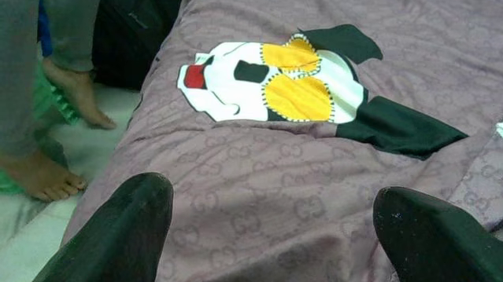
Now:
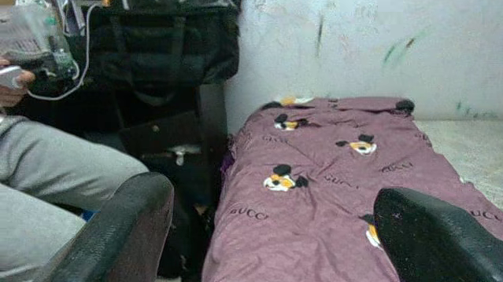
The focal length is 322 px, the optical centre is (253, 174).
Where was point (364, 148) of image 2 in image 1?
out of view
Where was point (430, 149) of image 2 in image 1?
out of view
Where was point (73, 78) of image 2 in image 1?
out of view
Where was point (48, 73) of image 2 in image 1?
out of view
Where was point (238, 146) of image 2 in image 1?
out of view
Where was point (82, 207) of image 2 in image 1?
out of view
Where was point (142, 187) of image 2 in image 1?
on the gripper
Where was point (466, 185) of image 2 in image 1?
out of view
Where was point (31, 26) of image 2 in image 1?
out of view
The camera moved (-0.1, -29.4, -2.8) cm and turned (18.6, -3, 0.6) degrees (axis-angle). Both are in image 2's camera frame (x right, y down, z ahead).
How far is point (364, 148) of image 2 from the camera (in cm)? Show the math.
In image 1: out of view, so can't triangulate
Estimated depth ≈ 102.7 cm
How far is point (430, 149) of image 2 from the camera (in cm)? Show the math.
In image 1: out of view, so can't triangulate
Estimated depth ≈ 100.3 cm
